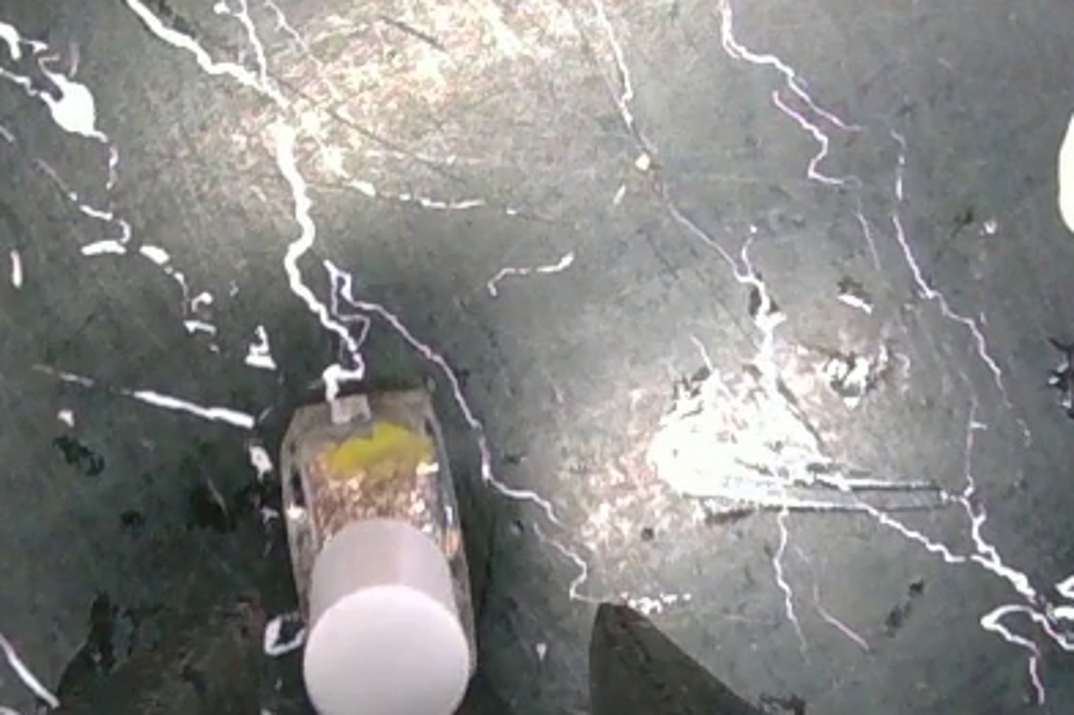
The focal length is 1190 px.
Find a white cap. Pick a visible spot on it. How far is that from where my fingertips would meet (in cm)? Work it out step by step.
Where the fingertips would meet: at (420, 629), depth ≈ 14.9 cm
White cap: at (390, 661), depth ≈ 12.2 cm
Forward = object depth - fingertip depth = 12.2 - 14.9 = -2.7 cm
Right of the fingertips ≈ -0.3 cm
Down from the fingertips ≈ 0.0 cm
Total distance = √(forward² + right² + down²) = √((-2.7)² + (-0.3)² + 0.0²) = 2.7 cm
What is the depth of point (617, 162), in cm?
16.8
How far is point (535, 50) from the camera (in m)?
0.165
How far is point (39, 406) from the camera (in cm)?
17.1
